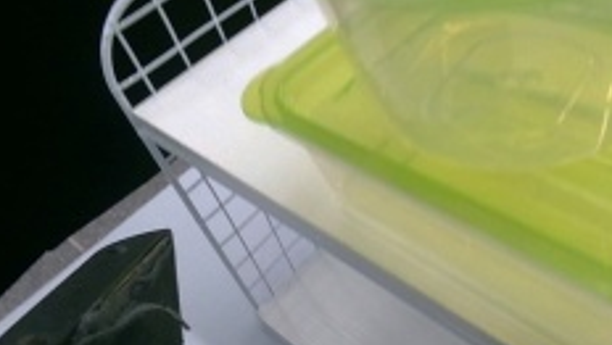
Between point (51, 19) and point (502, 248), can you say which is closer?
point (502, 248)

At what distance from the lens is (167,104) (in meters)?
0.304

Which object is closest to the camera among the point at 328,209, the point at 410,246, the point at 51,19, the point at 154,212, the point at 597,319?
the point at 597,319

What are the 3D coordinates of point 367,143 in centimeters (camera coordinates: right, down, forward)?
(1.8, -0.8, 16.6)

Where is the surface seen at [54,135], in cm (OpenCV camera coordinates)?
(-41.0, -5.7, 98.2)

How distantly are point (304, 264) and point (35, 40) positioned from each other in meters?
0.696

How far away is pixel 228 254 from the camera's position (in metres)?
0.491

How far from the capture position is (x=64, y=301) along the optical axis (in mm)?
77

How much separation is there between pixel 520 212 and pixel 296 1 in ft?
0.820

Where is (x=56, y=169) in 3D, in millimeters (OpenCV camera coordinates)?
(-415, -1, 998)

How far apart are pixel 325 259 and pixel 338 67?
25.7 cm

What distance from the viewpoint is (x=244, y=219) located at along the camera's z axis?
0.514 m

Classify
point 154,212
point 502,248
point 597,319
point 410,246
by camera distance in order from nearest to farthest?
point 502,248 → point 597,319 → point 410,246 → point 154,212

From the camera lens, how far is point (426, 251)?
0.188 meters

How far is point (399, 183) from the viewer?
0.487 ft

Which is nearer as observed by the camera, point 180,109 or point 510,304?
point 510,304

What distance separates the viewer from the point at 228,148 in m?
0.261

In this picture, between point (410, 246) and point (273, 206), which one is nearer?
point (410, 246)

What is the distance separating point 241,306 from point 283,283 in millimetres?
38

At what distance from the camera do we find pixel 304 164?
238 millimetres

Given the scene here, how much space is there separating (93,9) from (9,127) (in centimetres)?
23.2

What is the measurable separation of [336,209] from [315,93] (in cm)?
4.6

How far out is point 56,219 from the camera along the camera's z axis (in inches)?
40.03
